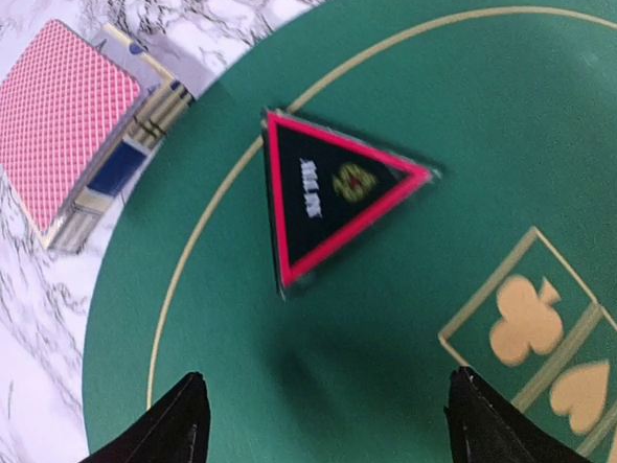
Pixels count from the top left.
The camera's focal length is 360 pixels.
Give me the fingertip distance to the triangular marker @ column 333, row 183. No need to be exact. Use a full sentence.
The triangular marker @ column 333, row 183 is located 0.07 m from the end effector's fingertips.

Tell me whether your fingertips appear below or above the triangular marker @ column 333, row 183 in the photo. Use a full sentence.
In the photo, the fingertips are below the triangular marker @ column 333, row 183.

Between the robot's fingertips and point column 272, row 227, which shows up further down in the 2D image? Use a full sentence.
In the 2D image, the robot's fingertips appear further down.

